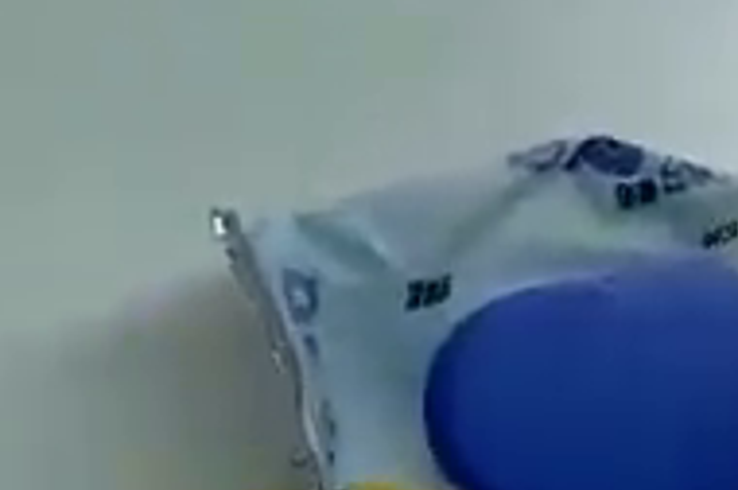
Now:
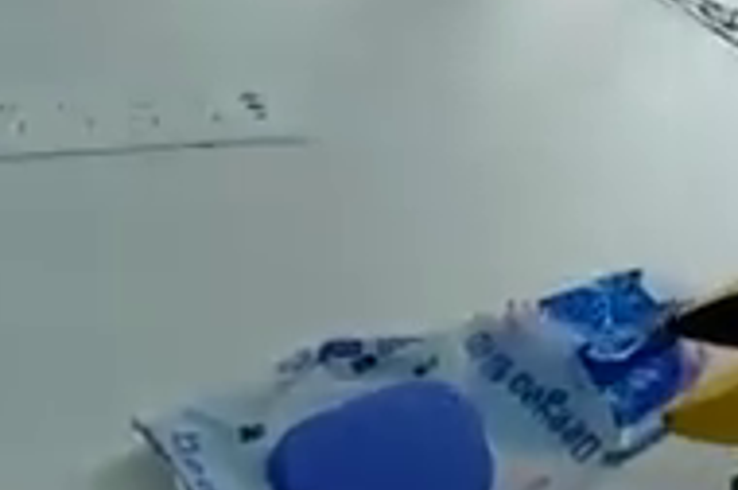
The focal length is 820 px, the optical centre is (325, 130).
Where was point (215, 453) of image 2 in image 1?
[346, 323]
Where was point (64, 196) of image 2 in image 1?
out of view
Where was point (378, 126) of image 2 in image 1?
out of view
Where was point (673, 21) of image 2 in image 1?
out of view
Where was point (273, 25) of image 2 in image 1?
out of view
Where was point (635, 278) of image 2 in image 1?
out of view
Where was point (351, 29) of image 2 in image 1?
out of view
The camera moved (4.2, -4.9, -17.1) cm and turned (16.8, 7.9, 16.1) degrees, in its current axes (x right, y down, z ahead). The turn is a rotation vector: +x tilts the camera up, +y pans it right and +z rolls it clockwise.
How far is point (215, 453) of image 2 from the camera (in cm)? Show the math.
In image 1: (346, 323)
Lens distortion: too large to triangulate
Depth ~ 29.9 cm
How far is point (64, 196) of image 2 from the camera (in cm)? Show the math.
In image 1: out of view, so can't triangulate
Depth ~ 40.0 cm
